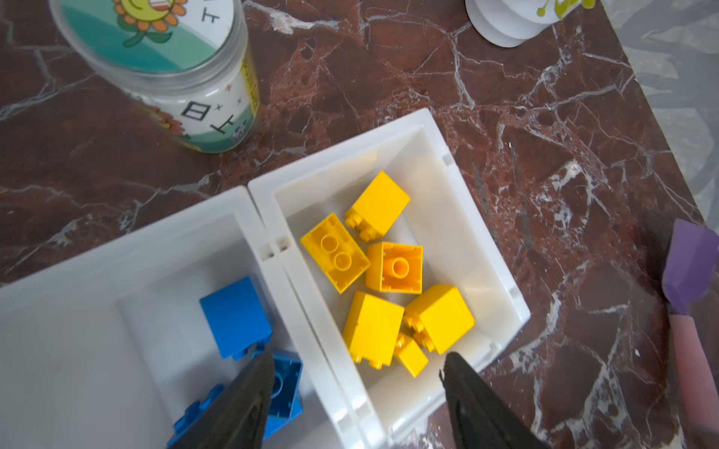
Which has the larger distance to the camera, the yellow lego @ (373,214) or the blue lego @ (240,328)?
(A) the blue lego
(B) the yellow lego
(B)
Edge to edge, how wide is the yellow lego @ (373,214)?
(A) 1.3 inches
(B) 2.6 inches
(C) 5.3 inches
(A)
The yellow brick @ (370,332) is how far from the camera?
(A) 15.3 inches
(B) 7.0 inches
(B)
